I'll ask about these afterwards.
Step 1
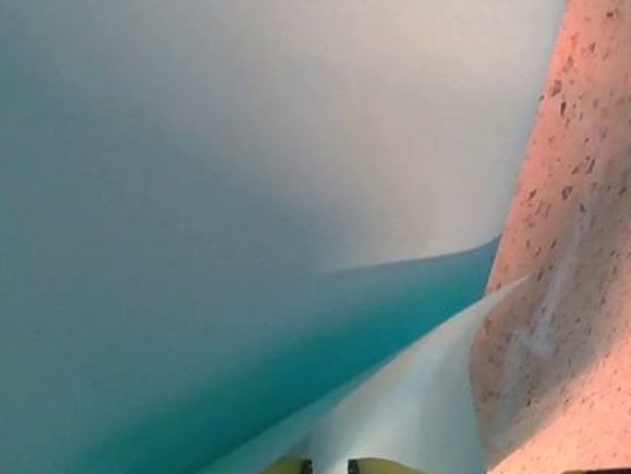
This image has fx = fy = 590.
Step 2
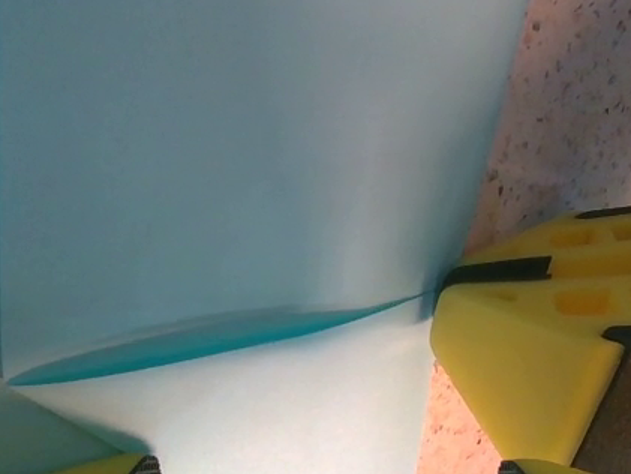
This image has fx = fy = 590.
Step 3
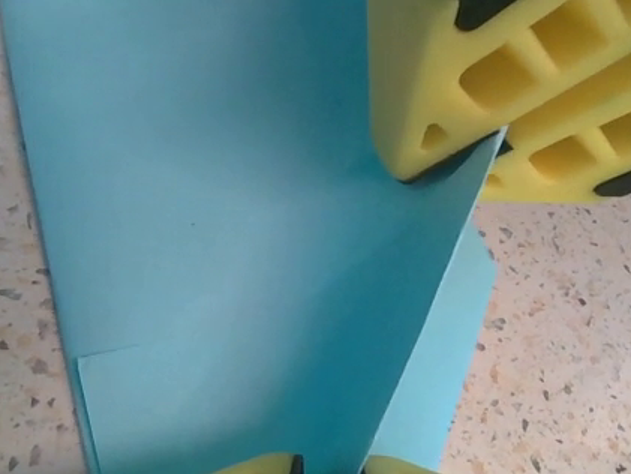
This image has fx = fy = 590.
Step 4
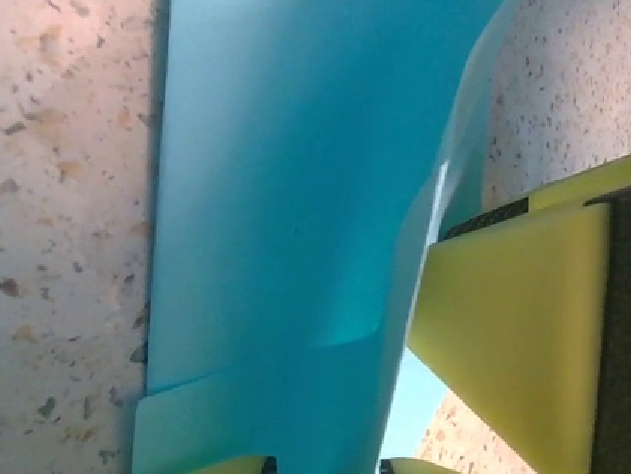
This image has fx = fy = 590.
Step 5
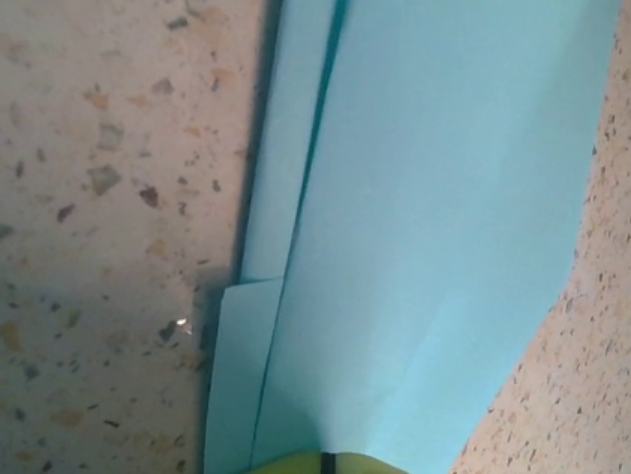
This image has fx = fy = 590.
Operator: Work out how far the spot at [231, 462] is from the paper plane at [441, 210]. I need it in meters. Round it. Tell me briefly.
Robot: Close to 0.05m.
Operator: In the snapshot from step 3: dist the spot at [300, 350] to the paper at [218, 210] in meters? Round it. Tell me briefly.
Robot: roughly 0.03m
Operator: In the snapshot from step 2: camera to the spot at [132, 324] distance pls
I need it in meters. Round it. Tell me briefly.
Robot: Depth: 0.08m.
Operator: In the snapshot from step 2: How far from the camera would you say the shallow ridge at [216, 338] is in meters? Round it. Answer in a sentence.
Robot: It's about 0.09m away.
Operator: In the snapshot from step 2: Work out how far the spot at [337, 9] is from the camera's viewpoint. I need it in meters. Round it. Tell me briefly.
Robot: Approximately 0.09m.
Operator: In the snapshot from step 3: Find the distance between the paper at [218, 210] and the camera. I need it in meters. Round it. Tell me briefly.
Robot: Close to 0.13m.
